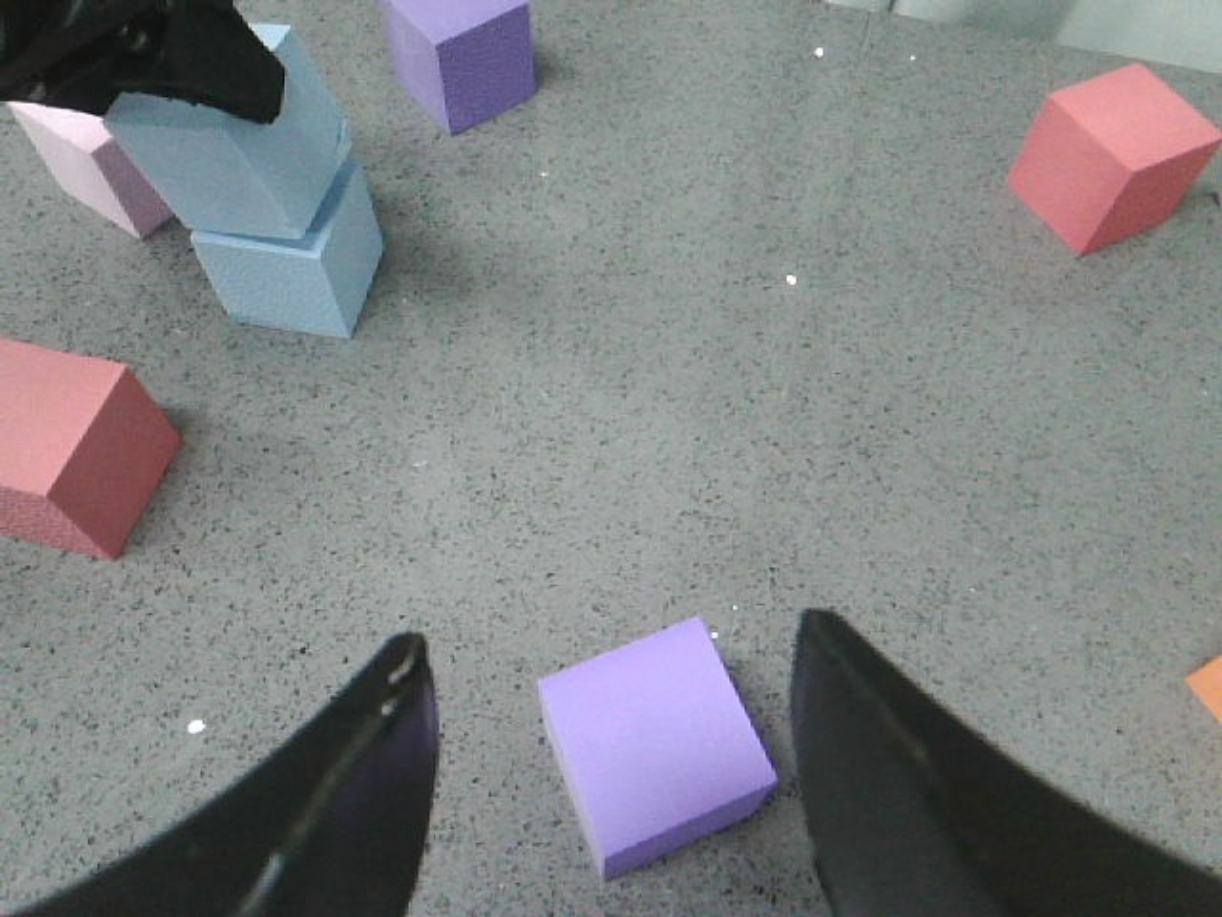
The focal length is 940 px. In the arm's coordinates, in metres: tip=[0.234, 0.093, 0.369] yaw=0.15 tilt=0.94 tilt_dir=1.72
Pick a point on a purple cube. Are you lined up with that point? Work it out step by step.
Purple cube: pixel (655, 744)
Going straight down, the gripper lands: below the picture
Error right in the picture ≈ 0.009 m
Error up in the picture ≈ 0.048 m
Picture right, in the arm's axes = (cos(yaw), sin(yaw)) = (cos(0.15), sin(0.15)) = (0.989, 0.149)
Picture up, in the arm's axes = (-sin(yaw), cos(yaw)) = (-0.149, 0.989)
Move = error right * picture right + error up * picture up = 0.009 * (0.989, 0.149) + 0.048 * (-0.149, 0.989) = (0.002, 0.049) m
New position = tip + move = (0.234, 0.093) + (0.002, 0.049) = (0.236, 0.142) m
Distance to move = sqrt(0.002^2 + 0.049^2) = 0.049 m
Lined up (within 0.02 m)? 0.049 >= 0.02, so no
